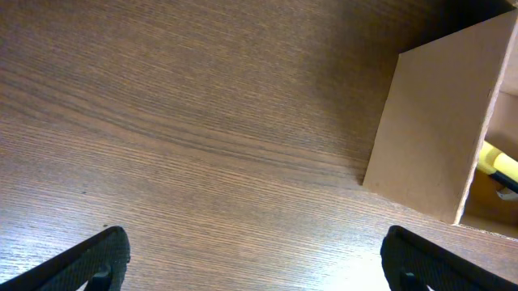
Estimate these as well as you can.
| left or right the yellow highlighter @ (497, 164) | Right. |
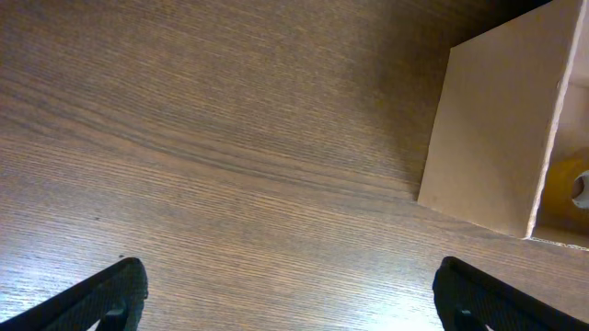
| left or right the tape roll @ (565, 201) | Right. |
